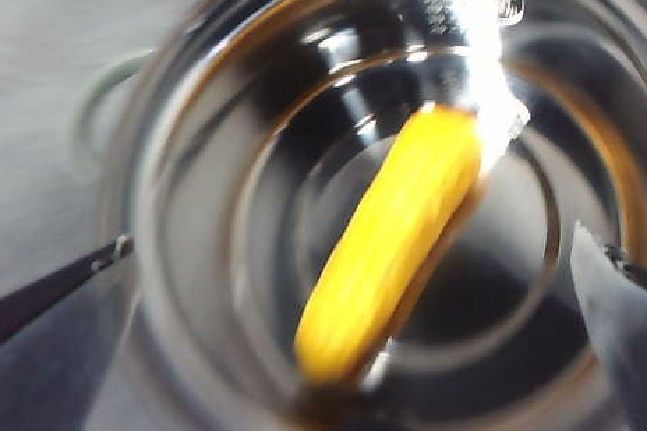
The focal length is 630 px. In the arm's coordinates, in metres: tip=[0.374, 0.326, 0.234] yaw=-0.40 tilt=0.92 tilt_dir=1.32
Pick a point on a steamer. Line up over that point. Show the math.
Steamer: at (184, 80)
Where the gripper would land: (431, 389)
Gap right in the image ≈ -0.101 m
Gap up in the image ≈ 0.122 m
Image right, in the arm's axes = (cos(yaw), sin(yaw)) = (cos(-0.40), sin(-0.40)) = (0.921, -0.389)
Image up, in the arm's axes = (-sin(yaw), cos(yaw)) = (0.389, 0.921)
Move = gap right × image right + gap up × image up = -0.101 × (0.921, -0.389) + 0.122 × (0.389, 0.921) = (-0.046, 0.152) m
Goal = tip + move = (0.374, 0.326) + (-0.046, 0.152) = (0.328, 0.478) m
Length of the move = √((-0.046)² + 0.152²) = 0.159 m
Lined up before moving (within 0.02 m)? 0.159 ≥ 0.02, so no
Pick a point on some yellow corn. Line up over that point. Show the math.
Yellow corn: at (392, 235)
Where the gripper would land: (431, 389)
Gap right in the image ≈ -0.008 m
Gap up in the image ≈ 0.051 m
Image right, in the arm's axes = (cos(yaw), sin(yaw)) = (cos(-0.40), sin(-0.40)) = (0.921, -0.389)
Image up, in the arm's axes = (-sin(yaw), cos(yaw)) = (0.389, 0.921)
Move = gap right × image right + gap up × image up = -0.008 × (0.921, -0.389) + 0.051 × (0.389, 0.921) = (0.012, 0.050) m
Goal = tip + move = (0.374, 0.326) + (0.012, 0.050) = (0.386, 0.376) m
Length of the move = √(0.012² + 0.050²) = 0.051 m
Lined up before moving (within 0.02 m)? 0.051 ≥ 0.02, so no
